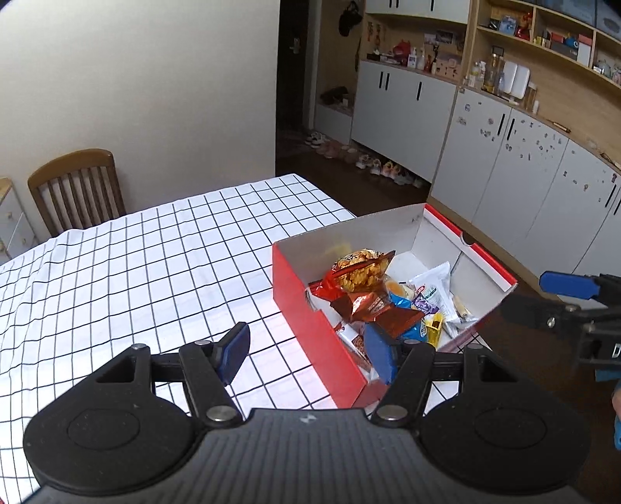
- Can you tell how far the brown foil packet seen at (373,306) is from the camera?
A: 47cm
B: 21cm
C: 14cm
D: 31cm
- D
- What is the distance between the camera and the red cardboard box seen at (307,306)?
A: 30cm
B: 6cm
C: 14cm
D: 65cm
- A
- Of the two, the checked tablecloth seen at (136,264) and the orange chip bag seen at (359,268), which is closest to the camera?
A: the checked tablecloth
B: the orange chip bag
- B
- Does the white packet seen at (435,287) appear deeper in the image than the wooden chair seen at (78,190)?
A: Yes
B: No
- B
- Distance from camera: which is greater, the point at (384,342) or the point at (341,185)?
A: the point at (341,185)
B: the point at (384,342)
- A
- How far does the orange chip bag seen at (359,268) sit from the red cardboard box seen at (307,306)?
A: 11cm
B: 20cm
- A
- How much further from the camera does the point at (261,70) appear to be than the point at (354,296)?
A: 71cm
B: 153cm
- A
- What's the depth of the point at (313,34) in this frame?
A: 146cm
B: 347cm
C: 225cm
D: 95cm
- C
